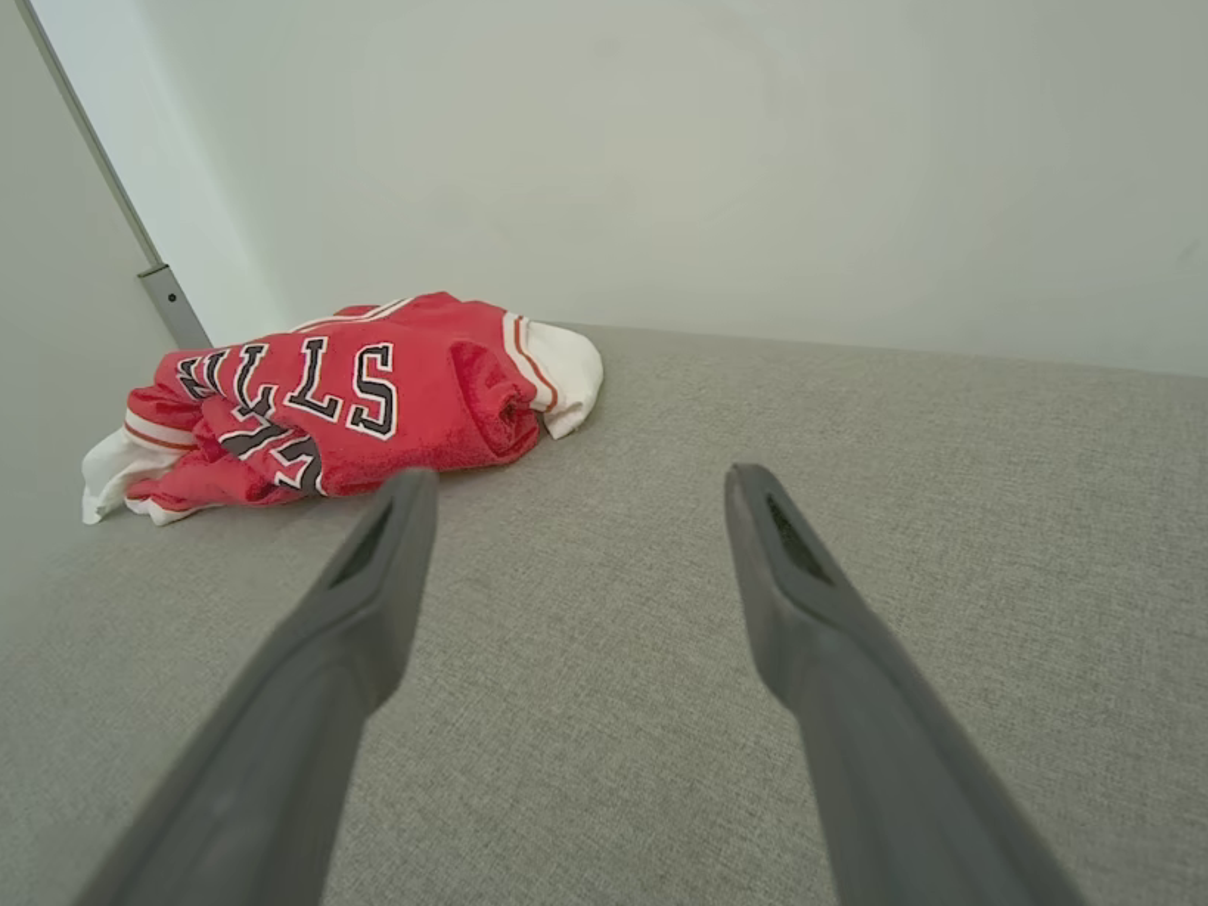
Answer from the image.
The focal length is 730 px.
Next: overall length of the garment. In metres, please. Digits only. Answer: 0.327
